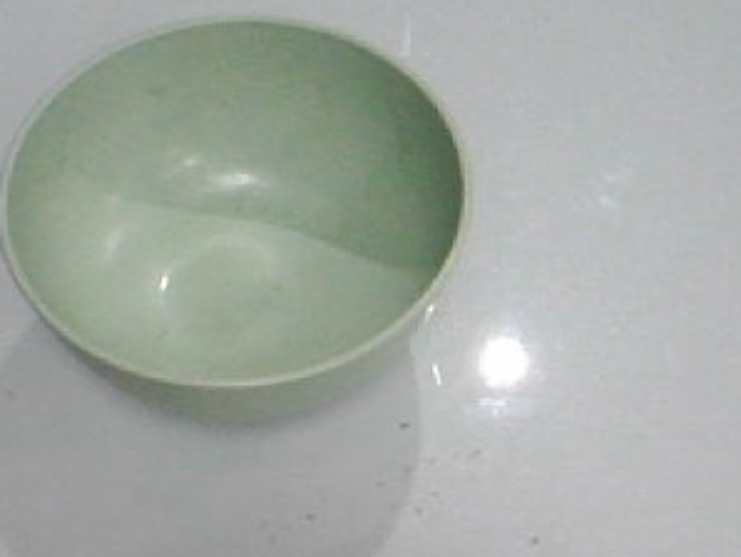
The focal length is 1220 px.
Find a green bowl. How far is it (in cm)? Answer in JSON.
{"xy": [232, 202], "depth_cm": 40.3}
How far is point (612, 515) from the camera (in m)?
0.360
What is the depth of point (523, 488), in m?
0.364
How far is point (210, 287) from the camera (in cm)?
39.3
